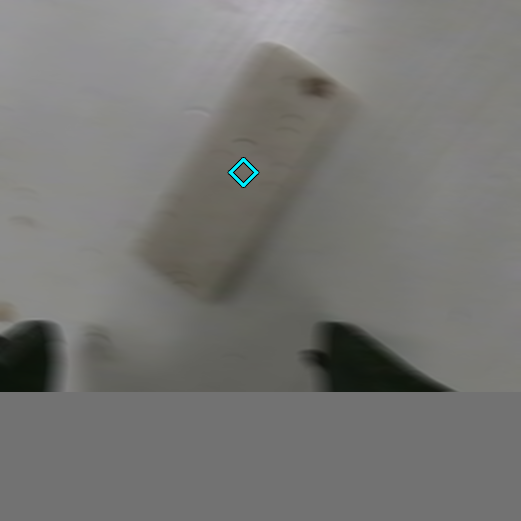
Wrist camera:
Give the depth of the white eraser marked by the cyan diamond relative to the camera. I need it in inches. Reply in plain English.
Approximately 6.0 inches.
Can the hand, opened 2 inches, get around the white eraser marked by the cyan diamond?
Yes
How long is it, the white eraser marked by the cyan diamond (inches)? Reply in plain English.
2.3 inches or so.
